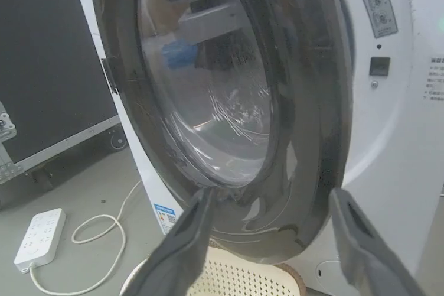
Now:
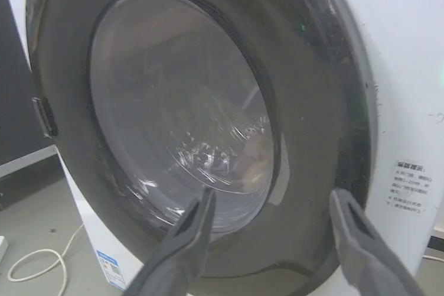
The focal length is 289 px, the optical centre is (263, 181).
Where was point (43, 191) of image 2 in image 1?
[88, 170]
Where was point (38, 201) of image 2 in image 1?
[83, 179]
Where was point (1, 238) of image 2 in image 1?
[59, 210]
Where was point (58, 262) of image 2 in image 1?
[115, 224]
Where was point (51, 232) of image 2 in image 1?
[102, 203]
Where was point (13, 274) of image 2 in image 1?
[76, 237]
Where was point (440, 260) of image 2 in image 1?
out of view
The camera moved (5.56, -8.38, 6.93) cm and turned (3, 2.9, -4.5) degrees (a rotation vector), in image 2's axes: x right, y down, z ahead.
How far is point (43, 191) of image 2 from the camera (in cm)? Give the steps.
In image 1: (88, 170)
Lens distortion: small
With the camera's turn undone = (88, 170) rotated by (-3, -2.9, 4.5) degrees = (69, 170)
Disparity in x = 69 − 43 = 26 px
Pixels from centre = 69 − 263 = -194 px
Depth = (focal length × move right − pixels from centre × move ahead) / disparity = (289 × 5.56 − (-194) × 6.93) / 26 = (1606.84 − (-1344.42)) / 26 = 2951.26 / 26 = 113.5 cm
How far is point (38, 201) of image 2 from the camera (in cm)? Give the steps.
In image 1: (83, 179)
Lens distortion: too large to triangulate
Estimated depth ≈ 107.9 cm
